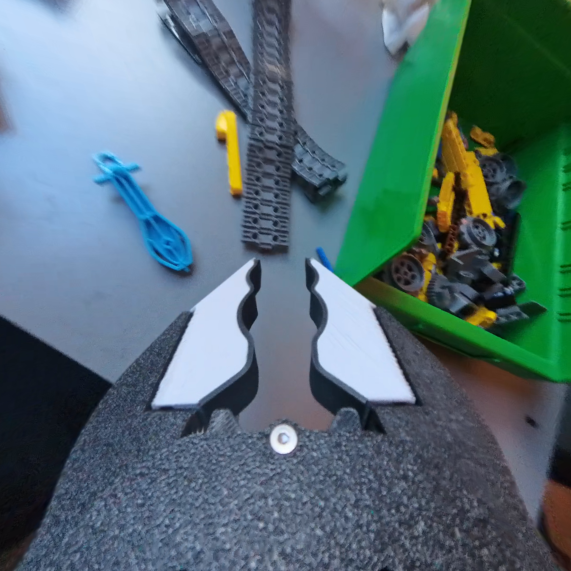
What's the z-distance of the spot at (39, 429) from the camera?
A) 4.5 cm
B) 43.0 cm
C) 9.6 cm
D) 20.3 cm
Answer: D
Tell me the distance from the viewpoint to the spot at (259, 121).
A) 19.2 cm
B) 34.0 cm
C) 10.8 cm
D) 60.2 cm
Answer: A
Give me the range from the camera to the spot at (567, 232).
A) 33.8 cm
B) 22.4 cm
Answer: B
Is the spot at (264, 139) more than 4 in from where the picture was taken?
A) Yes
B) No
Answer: A
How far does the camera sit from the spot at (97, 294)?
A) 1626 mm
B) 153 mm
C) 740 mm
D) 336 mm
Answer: B
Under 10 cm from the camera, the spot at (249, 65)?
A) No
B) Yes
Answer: A
